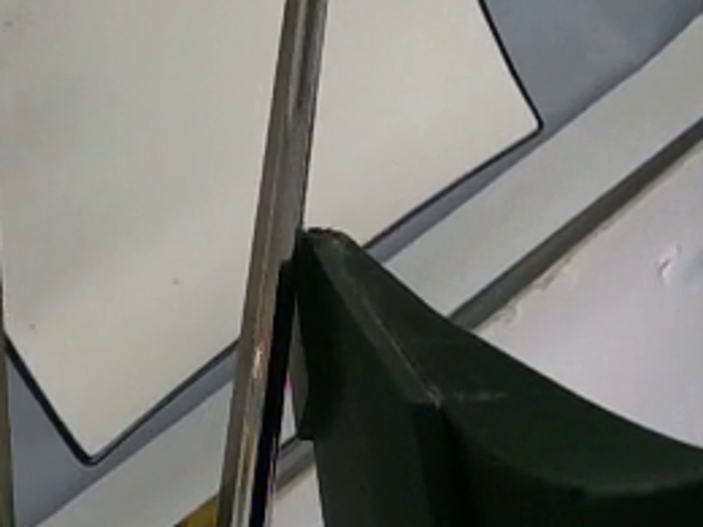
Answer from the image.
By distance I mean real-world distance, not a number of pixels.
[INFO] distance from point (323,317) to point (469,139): 29.2 cm.
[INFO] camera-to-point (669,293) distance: 52.0 cm.
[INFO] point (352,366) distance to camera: 10.8 cm.
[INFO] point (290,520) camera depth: 42.5 cm.
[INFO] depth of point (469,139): 40.9 cm.
